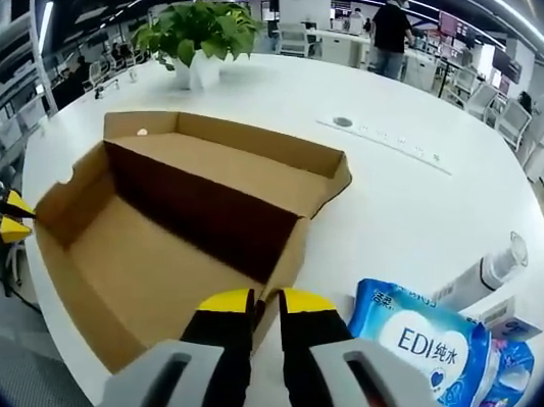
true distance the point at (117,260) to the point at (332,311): 0.244 m.
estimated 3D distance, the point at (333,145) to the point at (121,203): 0.350 m.
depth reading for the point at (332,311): 0.083 m.
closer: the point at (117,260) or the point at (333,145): The point at (117,260).
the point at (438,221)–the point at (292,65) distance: 0.774 m.
